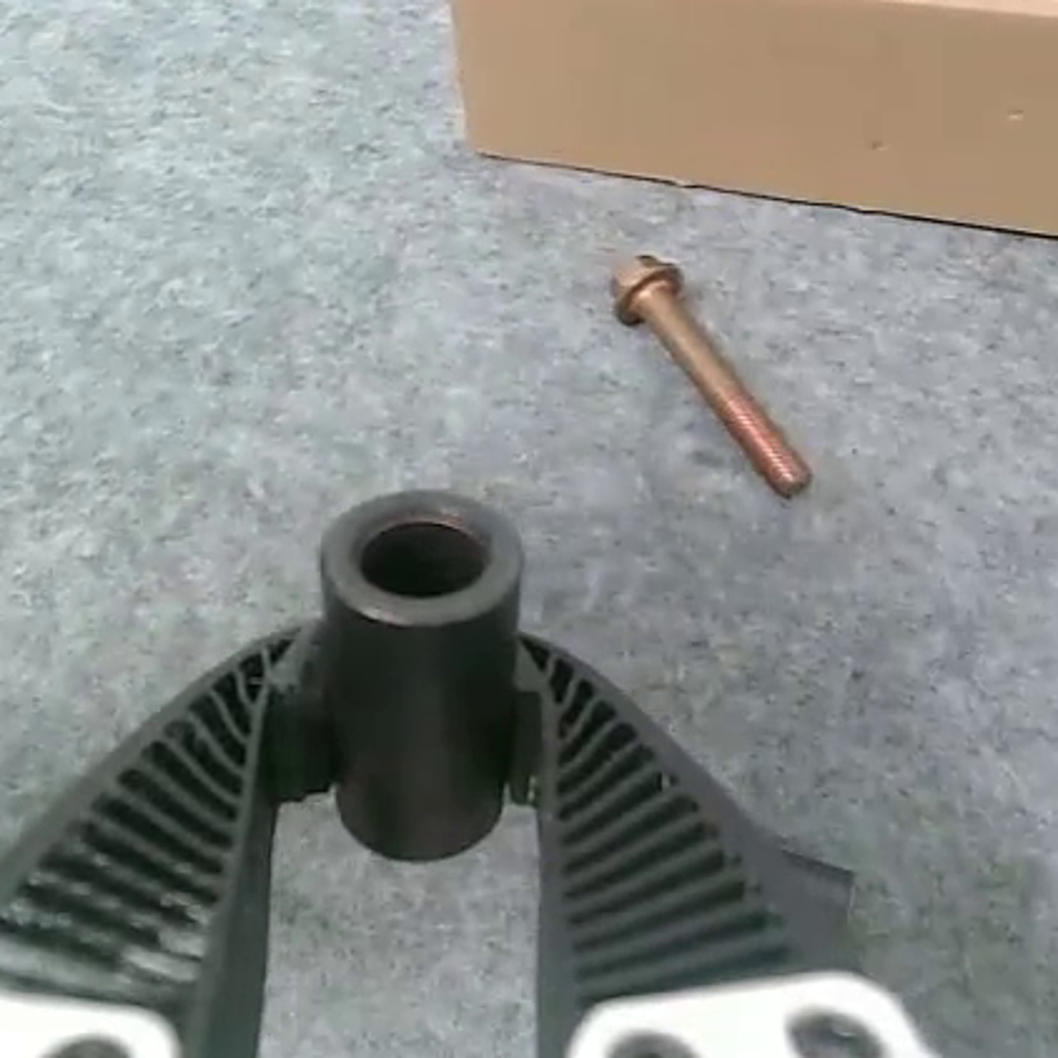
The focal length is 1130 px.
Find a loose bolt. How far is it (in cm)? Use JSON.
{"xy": [710, 372], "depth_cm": 28.3}
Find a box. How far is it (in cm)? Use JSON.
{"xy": [826, 81], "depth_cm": 28.9}
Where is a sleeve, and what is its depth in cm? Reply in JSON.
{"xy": [417, 673], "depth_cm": 10.7}
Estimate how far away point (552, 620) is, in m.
0.259
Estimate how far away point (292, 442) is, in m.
0.292
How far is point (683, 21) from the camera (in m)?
0.288
